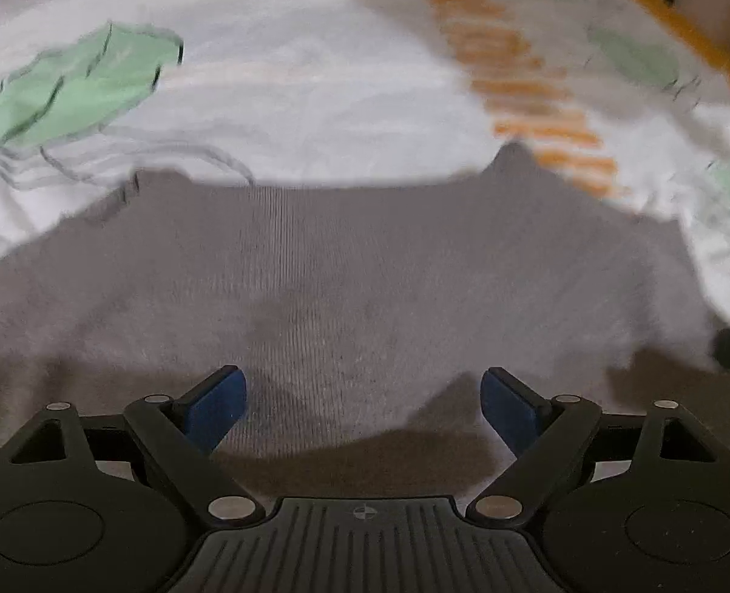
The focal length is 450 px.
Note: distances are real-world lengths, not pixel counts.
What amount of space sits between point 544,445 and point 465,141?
0.269 metres

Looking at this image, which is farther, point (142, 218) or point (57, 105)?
point (57, 105)

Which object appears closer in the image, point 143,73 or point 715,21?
point 143,73

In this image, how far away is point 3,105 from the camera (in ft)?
0.967

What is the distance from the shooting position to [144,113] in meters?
0.306

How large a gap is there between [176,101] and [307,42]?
14.0 centimetres

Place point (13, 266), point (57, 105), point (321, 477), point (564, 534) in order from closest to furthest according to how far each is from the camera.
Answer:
point (564, 534) → point (321, 477) → point (13, 266) → point (57, 105)

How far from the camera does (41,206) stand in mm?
240

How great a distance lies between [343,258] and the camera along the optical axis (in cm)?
20.5

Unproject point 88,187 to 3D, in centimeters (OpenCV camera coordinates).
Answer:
(-18.3, -7.0, 25.4)

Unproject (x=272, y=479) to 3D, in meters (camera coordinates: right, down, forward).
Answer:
(-0.031, 0.061, 0.140)

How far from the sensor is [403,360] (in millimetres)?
176

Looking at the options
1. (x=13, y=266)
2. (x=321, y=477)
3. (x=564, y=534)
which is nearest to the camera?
(x=564, y=534)

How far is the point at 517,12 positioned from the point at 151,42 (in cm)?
42.6

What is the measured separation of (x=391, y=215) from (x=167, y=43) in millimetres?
338

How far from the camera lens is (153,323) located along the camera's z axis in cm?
18.0

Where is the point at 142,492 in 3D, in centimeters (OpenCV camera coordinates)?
(-3.6, 3.2, 6.3)

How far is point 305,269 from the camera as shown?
20.1 cm

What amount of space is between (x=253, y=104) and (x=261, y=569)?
1.080 ft

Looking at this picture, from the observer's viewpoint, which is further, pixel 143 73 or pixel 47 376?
pixel 143 73

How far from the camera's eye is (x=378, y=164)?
287 mm

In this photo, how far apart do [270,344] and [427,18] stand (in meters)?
0.419

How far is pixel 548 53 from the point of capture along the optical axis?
0.401 metres
